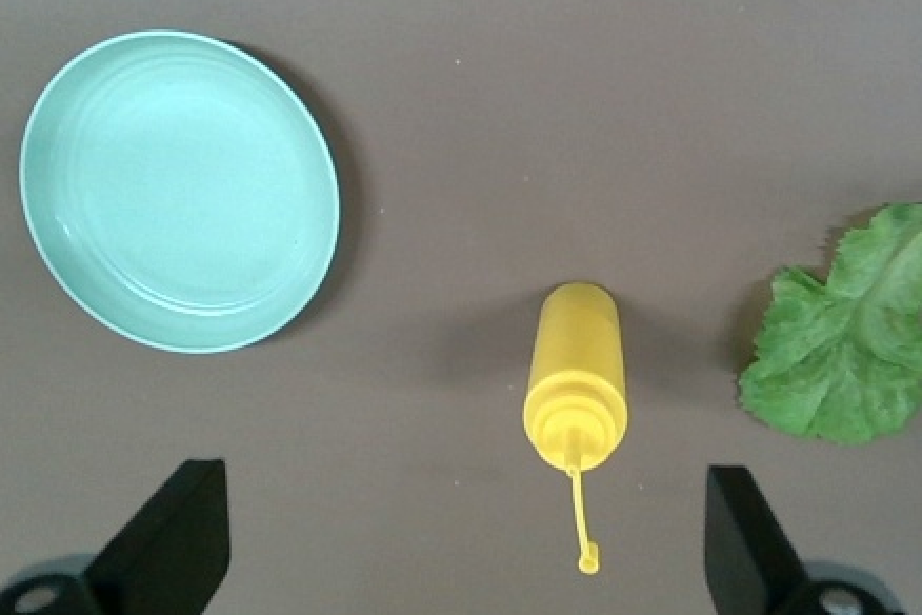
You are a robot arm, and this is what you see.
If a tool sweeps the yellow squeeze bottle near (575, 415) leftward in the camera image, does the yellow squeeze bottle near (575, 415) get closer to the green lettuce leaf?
No.
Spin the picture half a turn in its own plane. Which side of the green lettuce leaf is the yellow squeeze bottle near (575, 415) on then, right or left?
Right.
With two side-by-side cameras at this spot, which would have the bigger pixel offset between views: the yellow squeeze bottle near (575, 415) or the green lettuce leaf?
The yellow squeeze bottle.
